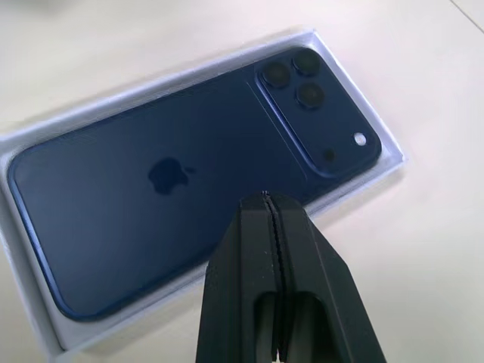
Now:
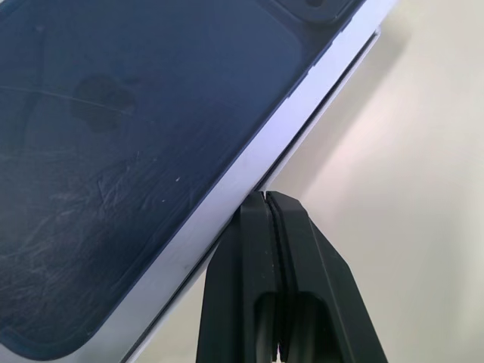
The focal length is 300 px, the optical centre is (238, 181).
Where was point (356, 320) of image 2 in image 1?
on the gripper
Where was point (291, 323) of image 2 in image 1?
on the gripper
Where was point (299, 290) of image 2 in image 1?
on the gripper
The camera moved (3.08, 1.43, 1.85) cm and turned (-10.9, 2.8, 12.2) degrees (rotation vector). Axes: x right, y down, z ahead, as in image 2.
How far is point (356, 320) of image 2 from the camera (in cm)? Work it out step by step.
Same point in image 1: it moves with the camera, so can't triangulate
Depth ≈ 5.6 cm
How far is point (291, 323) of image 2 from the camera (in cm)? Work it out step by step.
Same point in image 1: it moves with the camera, so can't triangulate
Depth ≈ 6.2 cm
